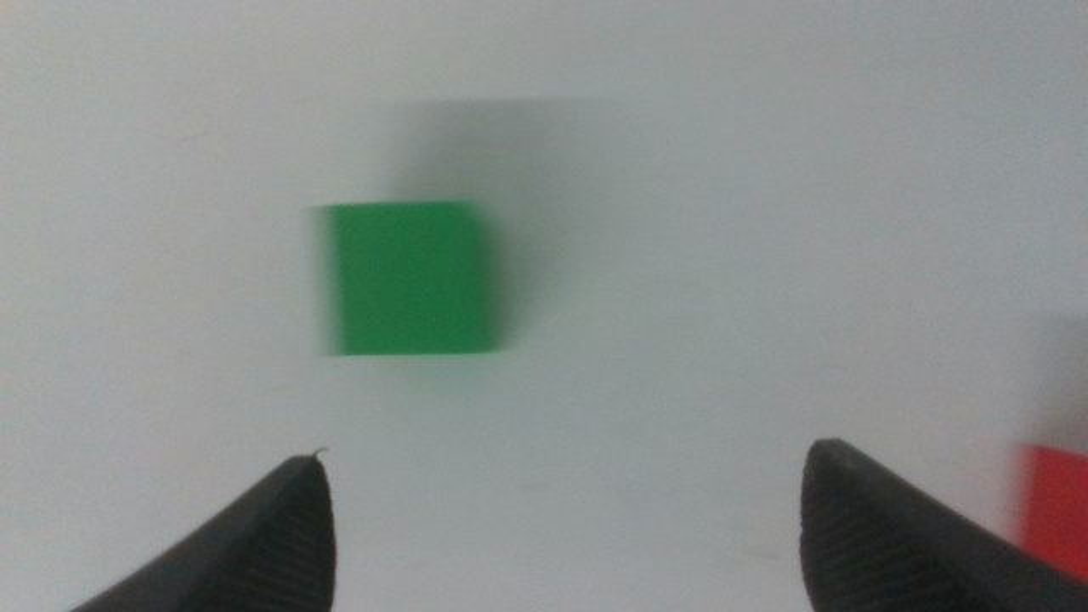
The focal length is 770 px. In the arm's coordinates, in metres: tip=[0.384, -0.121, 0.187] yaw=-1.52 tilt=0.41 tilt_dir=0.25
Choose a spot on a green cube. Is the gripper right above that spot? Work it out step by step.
Green cube: at (412, 277)
Where the gripper would land: (600, 392)
Offset right in the image ≈ -0.056 m
Offset up in the image ≈ 0.042 m
Image right, in the arm's axes = (cos(yaw), sin(yaw)) = (cos(-1.52), sin(-1.52)) = (0.051, -0.999)
Image up, in the arm's axes = (-sin(yaw), cos(yaw)) = (0.999, 0.051)
Move = offset right × image right + offset up × image up = -0.056 × (0.051, -0.999) + 0.042 × (0.999, 0.051) = (0.039, 0.058) m
Goal = tip + move = (0.384, -0.121) + (0.039, 0.058) = (0.423, -0.063) m
Distance to move = √(0.039² + 0.058²) = 0.070 m
Lined up (within 0.02 m)? 0.070 ≥ 0.02, so no
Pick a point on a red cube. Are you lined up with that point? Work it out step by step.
Red cube: at (1053, 509)
Where the gripper would land: (600, 392)
Offset right in the image ≈ 0.151 m
Offset up in the image ≈ -0.044 m
Image right, in the arm's axes = (cos(yaw), sin(yaw)) = (cos(-1.52), sin(-1.52)) = (0.051, -0.999)
Image up, in the arm's axes = (-sin(yaw), cos(yaw)) = (0.999, 0.051)
Move = offset right × image right + offset up × image up = 0.151 × (0.051, -0.999) + (-0.044) × (0.999, 0.051) = (-0.036, -0.153) m
Goal = tip + move = (0.384, -0.121) + (-0.036, -0.153) = (0.348, -0.274) m
Distance to move = √((-0.036)² + (-0.153)²) = 0.157 m
Lined up (within 0.02 m)? 0.157 ≥ 0.02, so no
